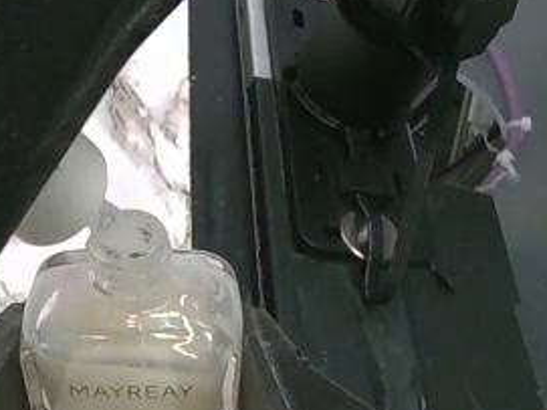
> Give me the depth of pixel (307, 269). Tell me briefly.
The distance between the lens and pixel (307, 269) is 0.359 meters.
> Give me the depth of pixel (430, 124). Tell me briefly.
The distance between the lens and pixel (430, 124) is 0.404 meters.
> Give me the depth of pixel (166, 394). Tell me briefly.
The distance between the lens and pixel (166, 394) is 0.122 meters.
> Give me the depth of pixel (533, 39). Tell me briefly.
The distance between the lens and pixel (533, 39) is 0.537 meters.
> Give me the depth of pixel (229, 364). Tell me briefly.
The distance between the lens and pixel (229, 364) is 0.123 meters.
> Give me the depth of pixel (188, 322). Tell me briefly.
The distance between the lens and pixel (188, 322) is 0.120 meters.
